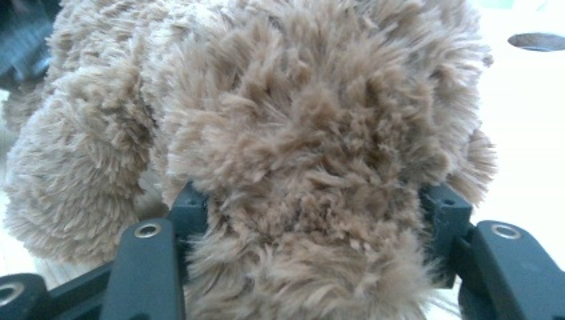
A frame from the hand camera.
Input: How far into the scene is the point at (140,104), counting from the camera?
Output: The photo places the point at (140,104) at a depth of 0.103m.
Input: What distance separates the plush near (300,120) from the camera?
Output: The distance from the camera to the plush near (300,120) is 0.072m.
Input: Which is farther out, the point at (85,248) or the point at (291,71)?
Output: Between the point at (85,248) and the point at (291,71), the object deeper in the scene is the point at (85,248).
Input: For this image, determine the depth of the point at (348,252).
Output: The point at (348,252) sits 0.069m from the camera.
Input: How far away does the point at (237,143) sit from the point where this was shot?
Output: The estimated depth of the point at (237,143) from the camera is 0.073m.
